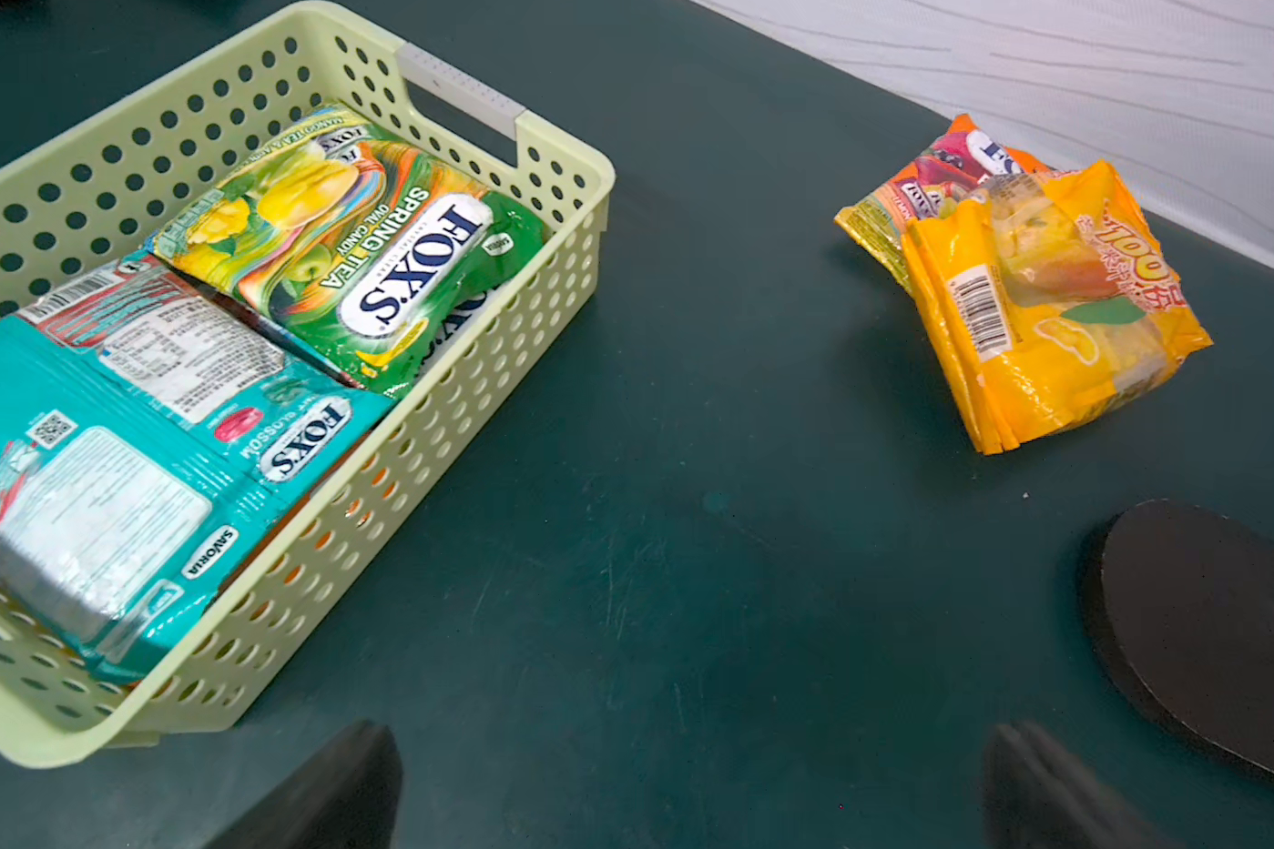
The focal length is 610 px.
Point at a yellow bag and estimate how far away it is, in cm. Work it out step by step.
Pixel: (1057, 317)
Edge pixels: (985, 184), (1102, 412)
Span in the image = √((1102 - 985)² + (412 - 184)²) = 256 px
Physical span ≈ 14.7 cm
Depth = focal length × physical span / span in the image = 610 × 14.7 / 256 = 35.0 cm
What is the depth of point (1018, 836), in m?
0.081
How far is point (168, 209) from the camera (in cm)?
32.1
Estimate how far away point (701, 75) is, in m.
0.505
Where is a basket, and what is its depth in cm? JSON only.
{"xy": [62, 210], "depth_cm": 28.0}
